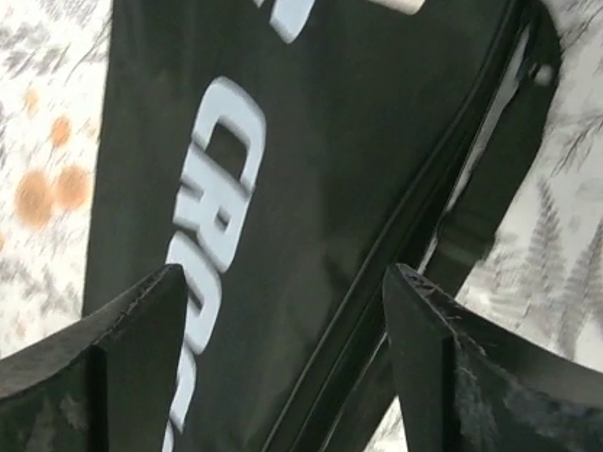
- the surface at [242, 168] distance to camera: 10.7 inches.
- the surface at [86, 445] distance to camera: 3.1 inches.
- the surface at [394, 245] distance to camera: 9.2 inches.
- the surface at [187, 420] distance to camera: 12.0 inches.
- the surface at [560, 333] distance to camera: 9.1 inches.
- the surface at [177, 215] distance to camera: 11.9 inches.
